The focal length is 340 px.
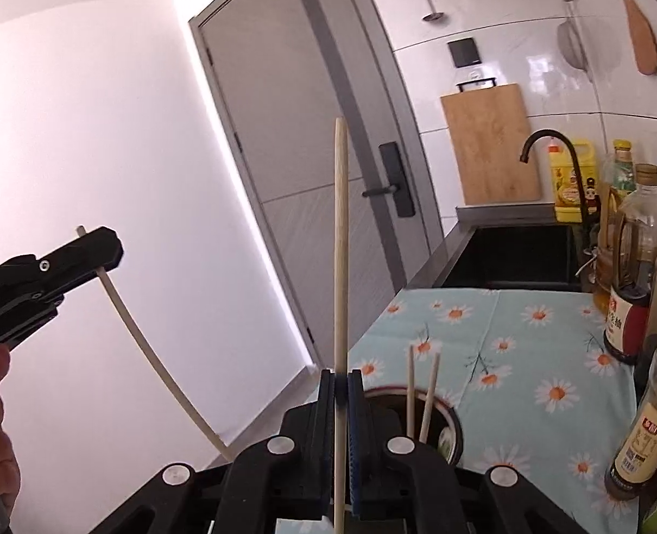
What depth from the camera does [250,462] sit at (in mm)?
67

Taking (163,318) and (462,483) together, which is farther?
(163,318)

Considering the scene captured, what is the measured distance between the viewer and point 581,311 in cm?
44.1

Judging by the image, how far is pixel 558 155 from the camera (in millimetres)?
739

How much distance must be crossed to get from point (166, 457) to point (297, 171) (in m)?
1.448

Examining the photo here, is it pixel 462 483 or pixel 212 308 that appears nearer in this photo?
pixel 462 483

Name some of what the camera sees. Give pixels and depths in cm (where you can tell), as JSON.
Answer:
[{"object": "pale wooden chopstick", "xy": [340, 243]}, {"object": "black utensil holder", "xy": [442, 431], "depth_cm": 19.6}, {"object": "whiter chopstick", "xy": [150, 355]}, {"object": "daisy-print counter", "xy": [520, 351], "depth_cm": 41.9}]

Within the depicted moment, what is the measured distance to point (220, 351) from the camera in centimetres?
154.8

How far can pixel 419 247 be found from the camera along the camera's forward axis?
124.0 centimetres

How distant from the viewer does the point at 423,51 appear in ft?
2.849

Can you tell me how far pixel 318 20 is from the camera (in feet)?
3.300

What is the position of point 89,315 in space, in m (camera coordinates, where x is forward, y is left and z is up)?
(1.069, 0.956, -0.168)

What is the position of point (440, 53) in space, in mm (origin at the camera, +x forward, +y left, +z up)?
(841, -338, 675)

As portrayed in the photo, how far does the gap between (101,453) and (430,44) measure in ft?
6.441

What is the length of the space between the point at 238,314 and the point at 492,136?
1.386 meters

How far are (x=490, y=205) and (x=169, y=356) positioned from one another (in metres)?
1.417

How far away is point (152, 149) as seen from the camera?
1.290m

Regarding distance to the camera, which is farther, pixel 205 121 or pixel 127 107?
pixel 205 121
